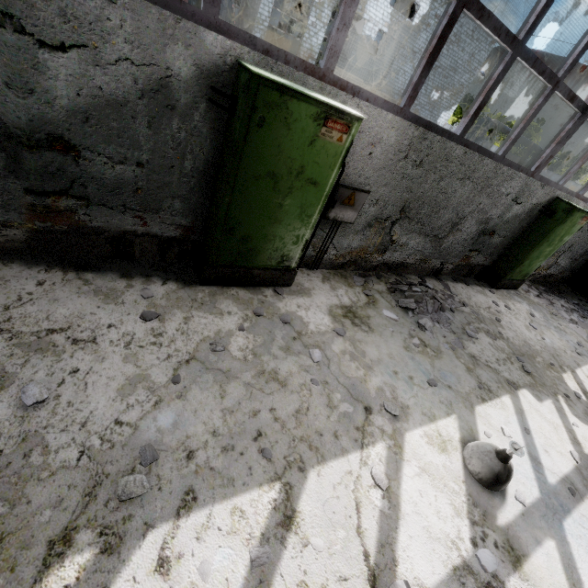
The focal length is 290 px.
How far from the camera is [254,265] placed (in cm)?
411

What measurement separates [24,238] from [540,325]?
10004mm

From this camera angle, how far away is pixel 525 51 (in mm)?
4008

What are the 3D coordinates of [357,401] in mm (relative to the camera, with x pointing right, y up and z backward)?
(752, -1271, -3461)

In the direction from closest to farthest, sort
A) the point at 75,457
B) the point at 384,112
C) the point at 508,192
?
the point at 75,457 < the point at 384,112 < the point at 508,192

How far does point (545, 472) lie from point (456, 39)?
36.5 metres

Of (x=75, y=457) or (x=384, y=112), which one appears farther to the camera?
(x=384, y=112)

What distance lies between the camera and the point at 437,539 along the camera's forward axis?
8.63 feet

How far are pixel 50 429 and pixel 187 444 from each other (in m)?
1.01

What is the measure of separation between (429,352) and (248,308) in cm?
299

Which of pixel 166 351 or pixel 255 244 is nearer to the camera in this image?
pixel 166 351

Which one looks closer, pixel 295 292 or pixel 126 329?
pixel 126 329

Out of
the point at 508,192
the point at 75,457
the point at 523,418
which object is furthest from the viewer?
the point at 508,192

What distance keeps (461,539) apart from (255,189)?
158 inches

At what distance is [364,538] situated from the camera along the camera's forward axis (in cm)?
243

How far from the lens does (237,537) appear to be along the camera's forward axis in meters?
2.14

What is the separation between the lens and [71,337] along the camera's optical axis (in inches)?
110

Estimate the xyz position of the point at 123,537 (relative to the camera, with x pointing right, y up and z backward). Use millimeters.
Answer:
(-1121, -1598, -1934)

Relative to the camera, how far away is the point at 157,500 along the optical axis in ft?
7.00

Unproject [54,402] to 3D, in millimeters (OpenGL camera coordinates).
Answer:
(-1917, -872, -2355)

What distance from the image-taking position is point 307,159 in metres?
3.31

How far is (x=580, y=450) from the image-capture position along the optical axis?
426 centimetres

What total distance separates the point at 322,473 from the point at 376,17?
1261 inches
